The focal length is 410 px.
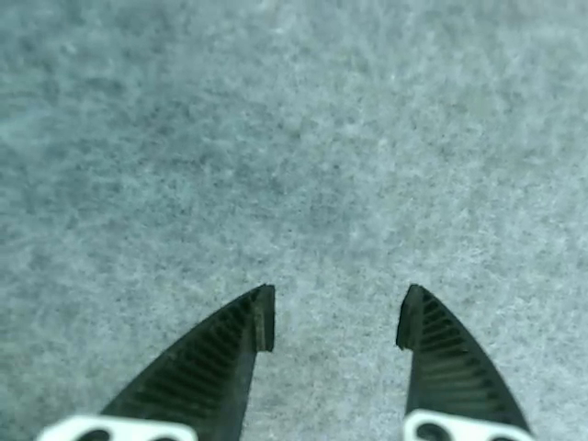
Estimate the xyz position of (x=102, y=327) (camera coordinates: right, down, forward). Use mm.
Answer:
(-71, 37, 146)

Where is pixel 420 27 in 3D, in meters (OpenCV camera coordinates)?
(0.035, -0.059, 0.127)

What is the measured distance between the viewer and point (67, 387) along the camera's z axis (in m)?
0.150

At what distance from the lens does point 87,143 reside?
0.132 m

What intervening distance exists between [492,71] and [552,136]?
0.029m

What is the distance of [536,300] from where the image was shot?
0.148 meters

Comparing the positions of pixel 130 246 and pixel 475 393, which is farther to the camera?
pixel 130 246

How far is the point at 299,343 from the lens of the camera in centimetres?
14.9

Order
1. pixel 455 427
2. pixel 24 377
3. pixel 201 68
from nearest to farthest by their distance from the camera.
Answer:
1. pixel 455 427
2. pixel 201 68
3. pixel 24 377

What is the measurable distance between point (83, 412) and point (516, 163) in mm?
176

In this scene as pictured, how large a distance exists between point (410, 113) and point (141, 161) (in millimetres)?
87

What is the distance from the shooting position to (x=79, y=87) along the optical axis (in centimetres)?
12.8

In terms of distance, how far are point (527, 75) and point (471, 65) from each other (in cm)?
1.8

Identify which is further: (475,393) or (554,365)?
(554,365)

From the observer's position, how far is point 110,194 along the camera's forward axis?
0.135m

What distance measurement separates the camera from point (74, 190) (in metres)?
0.135

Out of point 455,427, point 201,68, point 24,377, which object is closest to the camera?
point 455,427

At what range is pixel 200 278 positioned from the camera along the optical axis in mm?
142

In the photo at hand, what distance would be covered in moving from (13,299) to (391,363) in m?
0.135

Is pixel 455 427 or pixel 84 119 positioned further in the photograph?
pixel 84 119

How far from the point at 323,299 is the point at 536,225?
0.251ft

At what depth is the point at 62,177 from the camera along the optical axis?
0.440 ft

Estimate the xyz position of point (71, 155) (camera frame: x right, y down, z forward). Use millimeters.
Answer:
(-75, -21, 133)
